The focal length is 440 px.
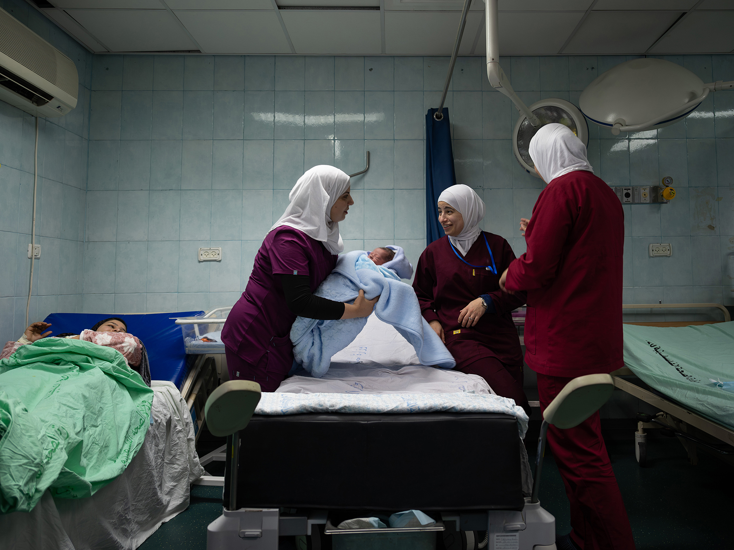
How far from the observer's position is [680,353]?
8.90 feet

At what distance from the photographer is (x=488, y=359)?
6.56 ft

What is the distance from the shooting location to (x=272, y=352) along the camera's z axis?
5.74 ft

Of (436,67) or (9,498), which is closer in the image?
(9,498)

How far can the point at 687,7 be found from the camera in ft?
9.90

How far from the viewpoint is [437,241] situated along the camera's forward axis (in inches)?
94.6

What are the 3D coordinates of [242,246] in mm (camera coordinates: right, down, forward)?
(-999, -226, 3576)

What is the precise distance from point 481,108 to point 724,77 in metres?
2.03

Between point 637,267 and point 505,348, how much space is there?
2121 mm

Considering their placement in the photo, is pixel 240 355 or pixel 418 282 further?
pixel 418 282

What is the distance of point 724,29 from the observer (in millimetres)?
3281

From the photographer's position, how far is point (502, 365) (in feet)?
6.62

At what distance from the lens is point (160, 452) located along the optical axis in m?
2.12

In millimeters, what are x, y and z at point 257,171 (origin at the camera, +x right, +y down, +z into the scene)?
(-883, -837, 3600)

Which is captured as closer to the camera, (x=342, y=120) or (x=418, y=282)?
(x=418, y=282)

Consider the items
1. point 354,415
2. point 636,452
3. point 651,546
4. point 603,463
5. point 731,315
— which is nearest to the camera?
point 354,415

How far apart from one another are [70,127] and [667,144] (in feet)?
15.5

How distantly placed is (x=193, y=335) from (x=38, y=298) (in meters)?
1.26

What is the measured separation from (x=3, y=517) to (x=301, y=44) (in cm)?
335

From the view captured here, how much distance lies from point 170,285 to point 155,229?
469mm

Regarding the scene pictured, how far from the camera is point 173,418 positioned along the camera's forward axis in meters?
2.29

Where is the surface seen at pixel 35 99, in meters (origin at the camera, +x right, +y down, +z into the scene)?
(-2.17, -1.15, 2.93)

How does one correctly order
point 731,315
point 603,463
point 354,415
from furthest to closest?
point 731,315 > point 603,463 > point 354,415
